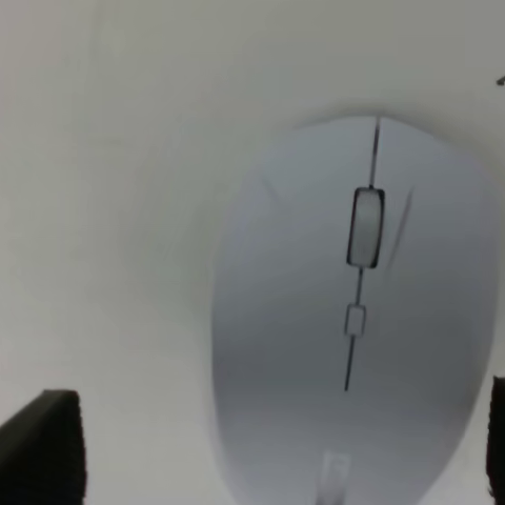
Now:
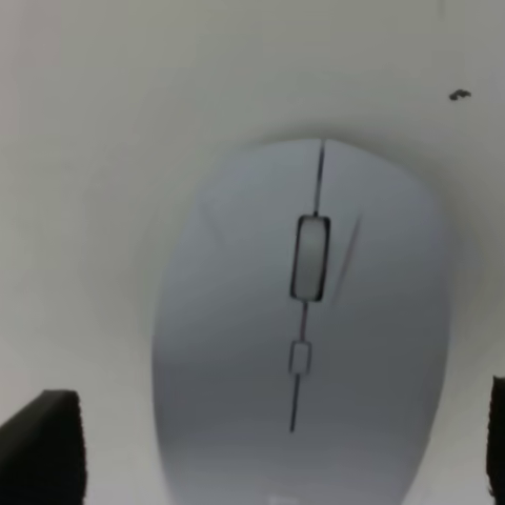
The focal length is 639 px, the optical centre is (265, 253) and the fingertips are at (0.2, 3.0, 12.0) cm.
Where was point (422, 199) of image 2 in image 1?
[470, 177]
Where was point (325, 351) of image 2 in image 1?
[380, 315]
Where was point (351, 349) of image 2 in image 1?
[403, 314]
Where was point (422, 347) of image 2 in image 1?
[468, 315]
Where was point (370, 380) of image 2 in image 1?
[419, 343]
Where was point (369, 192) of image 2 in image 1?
[422, 168]
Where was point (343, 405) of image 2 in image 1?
[391, 366]
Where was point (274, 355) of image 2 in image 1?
[330, 316]
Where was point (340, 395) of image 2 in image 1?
[389, 356]
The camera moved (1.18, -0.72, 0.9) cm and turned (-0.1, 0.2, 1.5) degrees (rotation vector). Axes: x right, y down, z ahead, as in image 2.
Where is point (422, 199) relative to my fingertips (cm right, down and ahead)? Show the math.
In image 1: (470, 177)
Lens distortion: small
Corrected for the turn = (470, 177) rotated by (0.1, -0.2, -1.5) degrees = (466, 171)
Shift in x = 466 - 422 = 44 px
Pixels from centre = 466 - 265 = 201 px
Depth = (focal length * move right - pixels from centre * move ahead) / shift = (639 * 1.18 - 201 * 0.9) / 44 = (754.02 - 180.9) / 44 = 573.12 / 44 = 13.0 cm
Right of the camera = (x - centre x) * depth / focal length = (422 - 265) * 13.0 / 639 = 3.2 cm
Down from the camera = (y - centre y) * depth / focal length = (199 - 253) * 13.0 / 639 = -1.1 cm
Offset = (right, down, depth) - fingertips = (3.2, -1.1, 13.0) - (0.2, 3.0, 12.0) = (3.0, -4.1, 1.0) cm
Is that point where the fingertips would close? no
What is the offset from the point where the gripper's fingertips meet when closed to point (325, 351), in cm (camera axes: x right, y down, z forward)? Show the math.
In image 1: (380, 315)
Lens distortion: small
Corrected for the turn = (380, 315) rotated by (0.1, -0.2, -1.5) degrees = (379, 311)
Shift in x = 379 - 325 = 54 px
Pixels from centre = 379 - 265 = 114 px
Depth = (focal length * move right - pixels from centre * move ahead) / shift = (639 * 1.18 - 114 * 0.9) / 54 = (754.02 - 102.6) / 54 = 651.42 / 54 = 12.1 cm
Right of the camera = (x - centre x) * depth / focal length = (325 - 265) * 12.1 / 639 = 1.1 cm
Down from the camera = (y - centre y) * depth / focal length = (351 - 253) * 12.1 / 639 = 1.9 cm
Offset = (right, down, depth) - fingertips = (1.1, 1.9, 12.1) - (0.2, 3.0, 12.0) = (0.9, -1.1, 0.1) cm
Is that point where the fingertips would close? maybe
